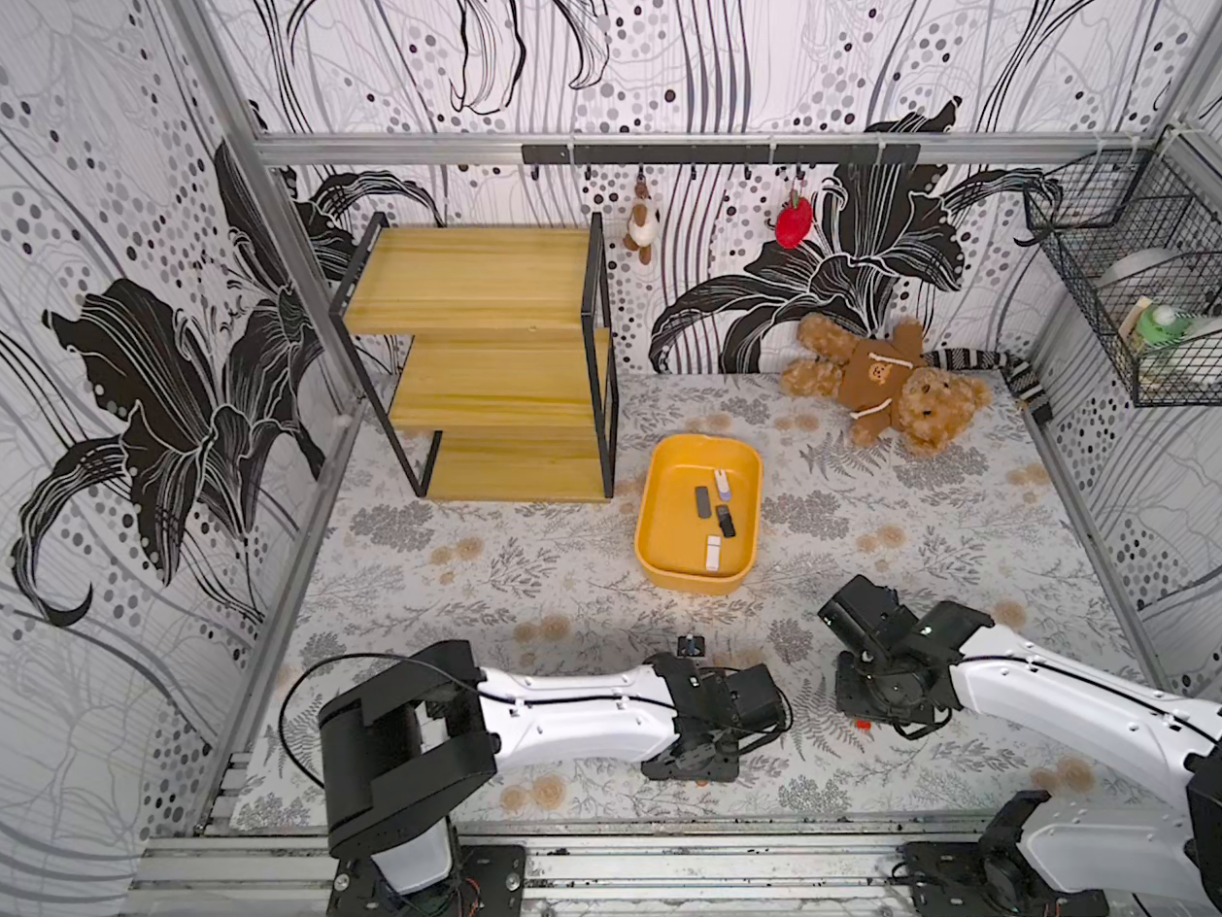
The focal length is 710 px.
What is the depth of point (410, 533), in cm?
104.1
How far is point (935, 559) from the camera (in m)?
1.007
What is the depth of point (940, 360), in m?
1.239
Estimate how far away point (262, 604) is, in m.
1.005
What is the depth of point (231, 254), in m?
0.920
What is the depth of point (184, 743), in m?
0.847
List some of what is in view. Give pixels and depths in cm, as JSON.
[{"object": "brown teddy bear", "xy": [885, 383], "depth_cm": 111.7}, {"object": "small hanging plush toy", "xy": [642, 224], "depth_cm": 95.7}, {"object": "red hanging strawberry toy", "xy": [793, 222], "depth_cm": 96.1}, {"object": "striped plush tail", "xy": [1023, 379], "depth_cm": 123.1}]
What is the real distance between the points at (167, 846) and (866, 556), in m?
0.927
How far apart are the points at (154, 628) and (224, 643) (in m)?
0.139
